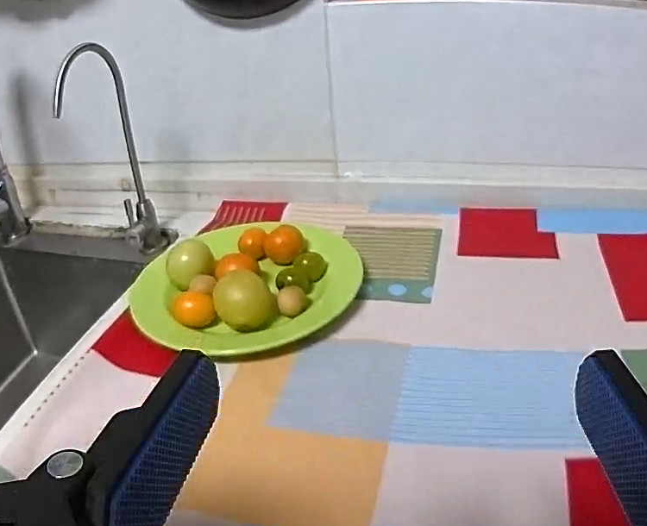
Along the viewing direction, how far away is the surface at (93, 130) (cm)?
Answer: About 69.6 centimeters
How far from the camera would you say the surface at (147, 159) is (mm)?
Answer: About 695 millimeters
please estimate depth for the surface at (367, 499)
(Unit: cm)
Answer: About 29.4 centimeters
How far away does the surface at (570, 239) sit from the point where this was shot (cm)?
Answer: About 51.8 centimeters
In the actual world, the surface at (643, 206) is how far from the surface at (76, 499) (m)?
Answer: About 0.611 meters
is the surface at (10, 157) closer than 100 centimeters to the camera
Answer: Yes
